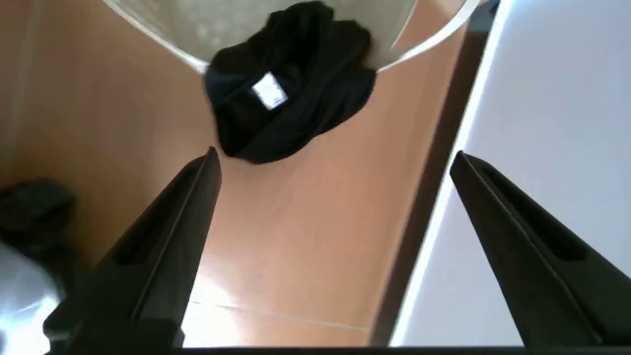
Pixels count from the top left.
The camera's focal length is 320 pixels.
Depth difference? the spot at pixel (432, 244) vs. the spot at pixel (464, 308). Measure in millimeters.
123 mm
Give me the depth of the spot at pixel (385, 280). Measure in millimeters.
758 mm
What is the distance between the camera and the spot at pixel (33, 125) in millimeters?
585 mm
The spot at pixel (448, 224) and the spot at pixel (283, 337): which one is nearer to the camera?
the spot at pixel (448, 224)
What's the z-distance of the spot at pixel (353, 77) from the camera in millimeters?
337 mm
